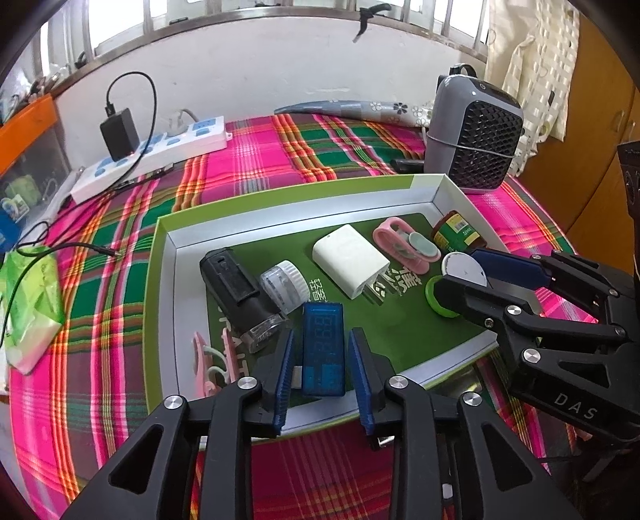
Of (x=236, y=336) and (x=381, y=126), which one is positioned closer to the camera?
(x=236, y=336)

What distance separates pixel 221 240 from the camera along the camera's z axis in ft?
0.57

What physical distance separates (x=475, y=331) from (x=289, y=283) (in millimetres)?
130

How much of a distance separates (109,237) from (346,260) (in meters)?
0.23

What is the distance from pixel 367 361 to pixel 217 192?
0.638ft

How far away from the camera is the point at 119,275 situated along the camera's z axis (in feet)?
0.51

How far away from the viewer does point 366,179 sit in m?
0.17

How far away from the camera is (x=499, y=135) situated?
0.547ft

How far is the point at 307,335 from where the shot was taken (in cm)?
12.4

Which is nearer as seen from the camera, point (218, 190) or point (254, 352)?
point (254, 352)

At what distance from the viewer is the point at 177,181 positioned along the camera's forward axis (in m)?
0.23

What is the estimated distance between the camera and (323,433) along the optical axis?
109 millimetres

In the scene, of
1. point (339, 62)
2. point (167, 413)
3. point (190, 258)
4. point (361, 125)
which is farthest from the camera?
point (339, 62)

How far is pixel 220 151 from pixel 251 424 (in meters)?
0.30

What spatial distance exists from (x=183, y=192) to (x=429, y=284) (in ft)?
0.78

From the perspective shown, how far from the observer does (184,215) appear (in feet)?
0.49

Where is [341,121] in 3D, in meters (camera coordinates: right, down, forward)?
(0.035, -0.240, 0.337)

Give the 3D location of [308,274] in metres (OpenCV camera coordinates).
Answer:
(-0.007, 0.001, 0.164)

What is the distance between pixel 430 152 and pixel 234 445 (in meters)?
0.26

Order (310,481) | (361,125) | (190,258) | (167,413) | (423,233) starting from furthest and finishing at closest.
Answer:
1. (361,125)
2. (423,233)
3. (190,258)
4. (310,481)
5. (167,413)

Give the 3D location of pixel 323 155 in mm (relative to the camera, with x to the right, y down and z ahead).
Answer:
(6, -137, 266)

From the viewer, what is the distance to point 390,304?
15.4cm

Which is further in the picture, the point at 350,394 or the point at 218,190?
the point at 218,190
